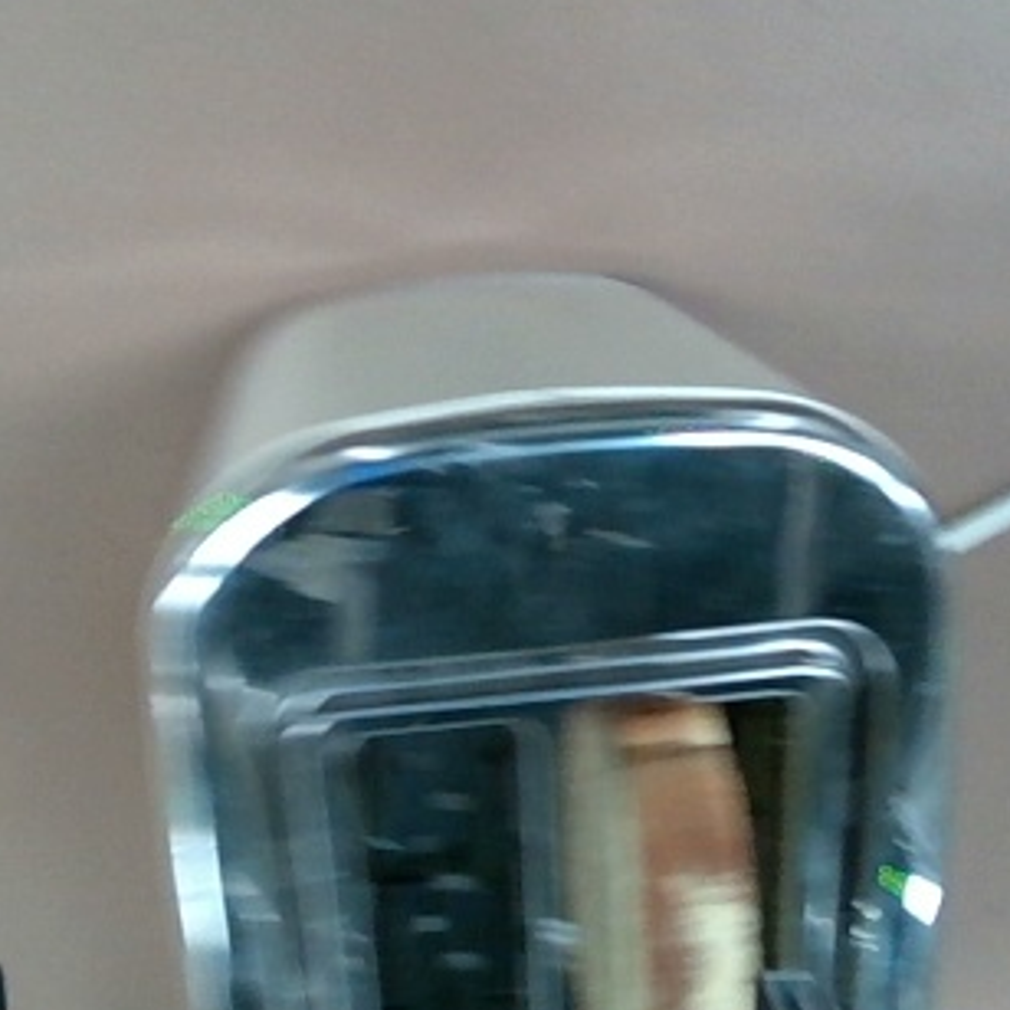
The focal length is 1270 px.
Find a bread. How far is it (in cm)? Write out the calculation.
Position in the image: (660, 893)
Endpoints: (576, 978), (759, 962)
Size in the image = sqrt((759 - 576)^2 + (978 - 962)^2) = 184 px
True size: about 3.6 cm
Distance = focal length * true size / size in the image = 1270 * 3.6 / 184 = 24.8 cm
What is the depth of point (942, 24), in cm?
37.6
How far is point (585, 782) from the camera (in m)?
0.241
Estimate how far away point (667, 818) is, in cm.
23.7
